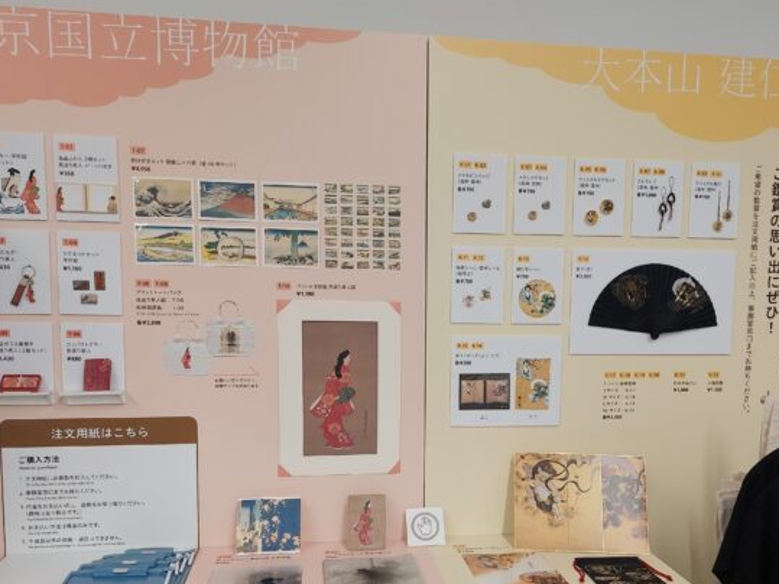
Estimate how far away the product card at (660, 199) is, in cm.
216.1
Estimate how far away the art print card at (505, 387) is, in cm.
215.0
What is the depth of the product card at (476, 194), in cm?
207.9
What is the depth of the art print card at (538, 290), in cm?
213.3
